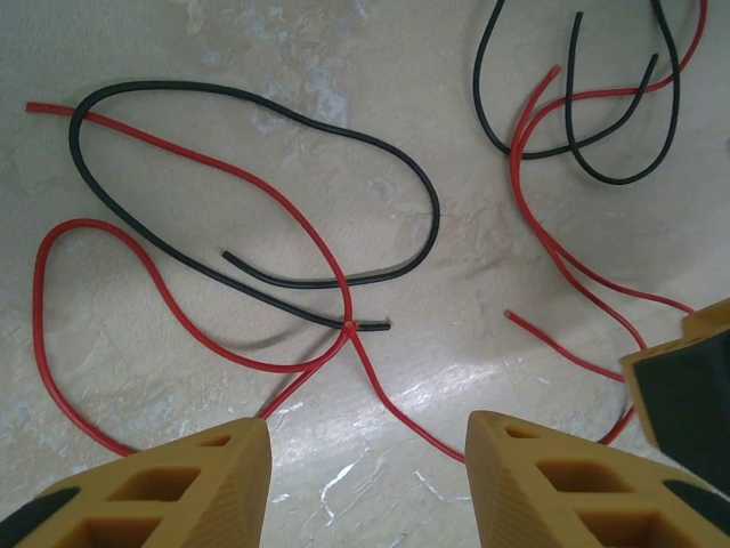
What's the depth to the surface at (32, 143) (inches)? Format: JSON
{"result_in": 6.3}
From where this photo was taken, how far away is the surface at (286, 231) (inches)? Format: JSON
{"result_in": 7.4}
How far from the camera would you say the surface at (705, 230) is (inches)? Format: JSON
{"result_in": 10.3}
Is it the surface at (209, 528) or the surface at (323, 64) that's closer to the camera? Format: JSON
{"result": "surface at (209, 528)"}
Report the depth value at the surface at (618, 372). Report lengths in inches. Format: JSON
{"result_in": 9.8}
